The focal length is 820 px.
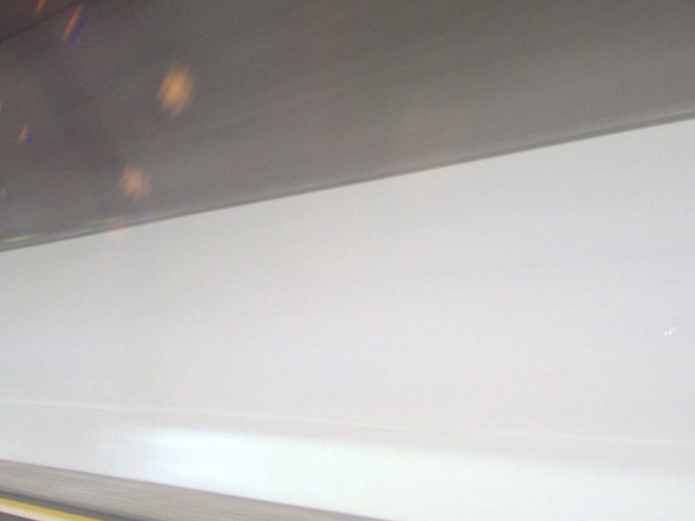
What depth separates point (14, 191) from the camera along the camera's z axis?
11.2m

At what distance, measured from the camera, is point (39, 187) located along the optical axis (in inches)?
429

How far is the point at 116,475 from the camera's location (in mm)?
9854

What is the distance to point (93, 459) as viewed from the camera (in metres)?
10.3

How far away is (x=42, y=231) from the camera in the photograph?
441 inches

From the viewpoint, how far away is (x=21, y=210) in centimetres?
1137

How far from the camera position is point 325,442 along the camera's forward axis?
7.85 meters

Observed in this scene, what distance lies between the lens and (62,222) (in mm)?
10829

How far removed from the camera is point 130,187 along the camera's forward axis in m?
9.72
